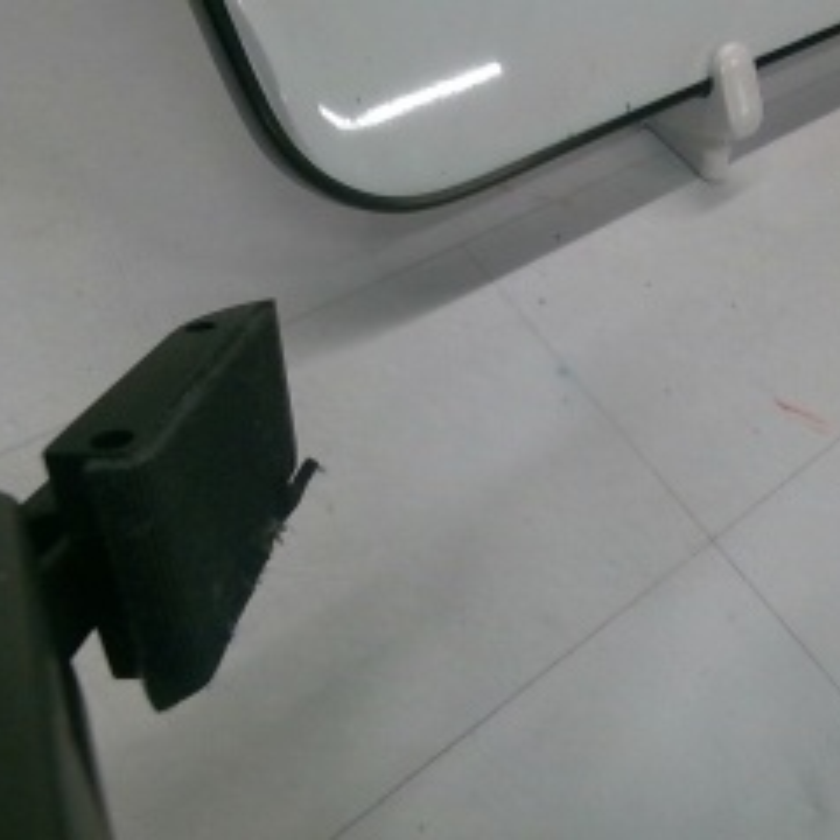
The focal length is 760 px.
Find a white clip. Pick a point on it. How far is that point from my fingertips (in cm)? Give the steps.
Where the fingertips would meet: pixel (569, 387), depth ~ 10.8 cm
White clip: pixel (712, 120), depth ~ 19.8 cm
Ahead = object depth - fingertip depth = 19.8 - 10.8 = 9.0 cm
Right of the fingertips ~ 4.1 cm
Down from the fingertips ~ -7.4 cm
Distance = sqrt(ahead**2 + right**2 + down**2) = sqrt(9.0**2 + 4.1**2 + (-7.4)**2) = 12.4 cm
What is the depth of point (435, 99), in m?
0.154
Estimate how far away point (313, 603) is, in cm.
14.2
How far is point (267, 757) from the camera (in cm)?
12.8
